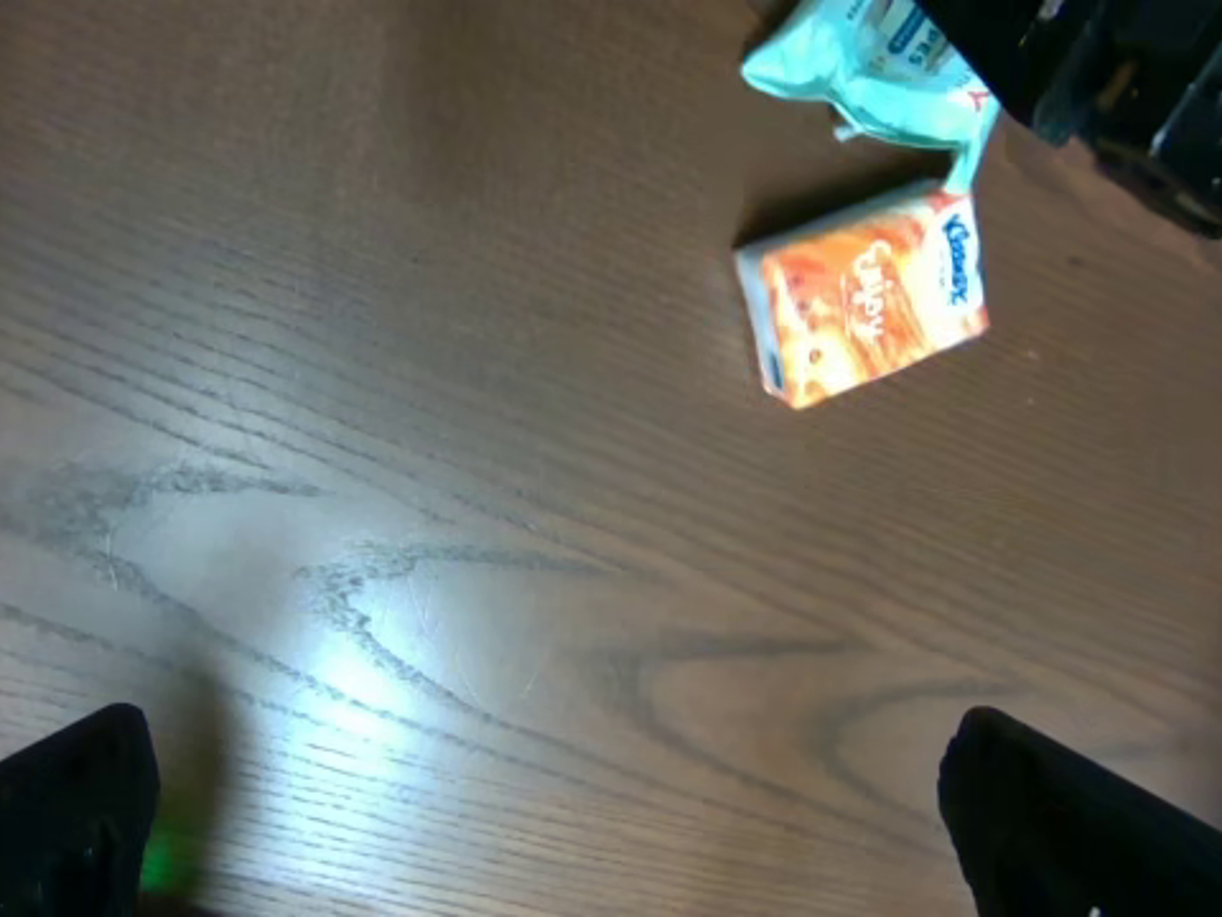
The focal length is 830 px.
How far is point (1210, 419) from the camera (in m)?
0.326
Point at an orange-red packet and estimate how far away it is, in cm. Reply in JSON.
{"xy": [864, 296], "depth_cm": 25.9}
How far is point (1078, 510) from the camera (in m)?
0.330
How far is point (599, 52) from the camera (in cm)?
25.2
